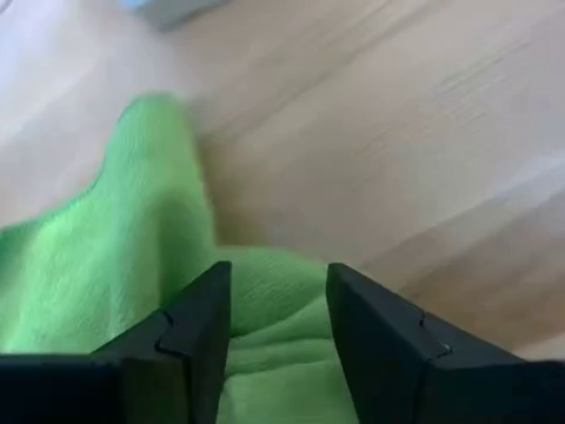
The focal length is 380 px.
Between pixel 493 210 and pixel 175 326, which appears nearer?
pixel 175 326

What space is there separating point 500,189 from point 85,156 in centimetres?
16.2

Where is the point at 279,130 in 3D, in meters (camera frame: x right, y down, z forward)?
(-0.001, -0.030, 0.141)

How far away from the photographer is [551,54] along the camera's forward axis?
4.80 inches

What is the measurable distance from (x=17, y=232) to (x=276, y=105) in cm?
11.6

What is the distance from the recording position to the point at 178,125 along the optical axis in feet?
0.410

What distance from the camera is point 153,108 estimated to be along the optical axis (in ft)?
0.407

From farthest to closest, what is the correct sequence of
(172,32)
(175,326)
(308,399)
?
(172,32)
(308,399)
(175,326)

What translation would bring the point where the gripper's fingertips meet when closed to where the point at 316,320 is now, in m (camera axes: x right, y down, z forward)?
(0.009, 0.013, 0.006)

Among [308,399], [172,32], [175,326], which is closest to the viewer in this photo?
[175,326]

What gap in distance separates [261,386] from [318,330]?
0.024m

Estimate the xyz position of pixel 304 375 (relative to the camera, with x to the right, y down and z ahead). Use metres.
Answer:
(0.006, 0.048, 0.113)

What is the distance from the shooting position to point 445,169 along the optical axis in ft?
0.417

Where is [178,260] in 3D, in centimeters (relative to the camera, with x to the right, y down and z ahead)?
(-3.1, 1.4, 11.0)

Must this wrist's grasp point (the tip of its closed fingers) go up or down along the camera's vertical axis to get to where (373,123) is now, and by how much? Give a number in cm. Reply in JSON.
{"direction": "up", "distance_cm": 5.0}

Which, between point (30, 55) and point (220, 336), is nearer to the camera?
point (220, 336)

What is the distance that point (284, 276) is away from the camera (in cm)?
11.8

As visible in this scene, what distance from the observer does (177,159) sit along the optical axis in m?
0.118

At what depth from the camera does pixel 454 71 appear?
0.128 m

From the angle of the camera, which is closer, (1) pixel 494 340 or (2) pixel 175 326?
(2) pixel 175 326

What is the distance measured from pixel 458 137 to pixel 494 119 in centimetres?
1.2

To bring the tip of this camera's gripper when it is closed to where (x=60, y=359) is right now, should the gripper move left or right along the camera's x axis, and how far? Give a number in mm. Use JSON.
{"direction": "left", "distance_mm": 21}

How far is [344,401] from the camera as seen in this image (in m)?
0.111

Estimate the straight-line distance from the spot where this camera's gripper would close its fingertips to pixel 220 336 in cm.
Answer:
3.1

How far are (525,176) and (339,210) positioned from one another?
57 mm

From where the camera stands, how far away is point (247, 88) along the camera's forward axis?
14.4cm

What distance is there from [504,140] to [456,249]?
3.7 cm
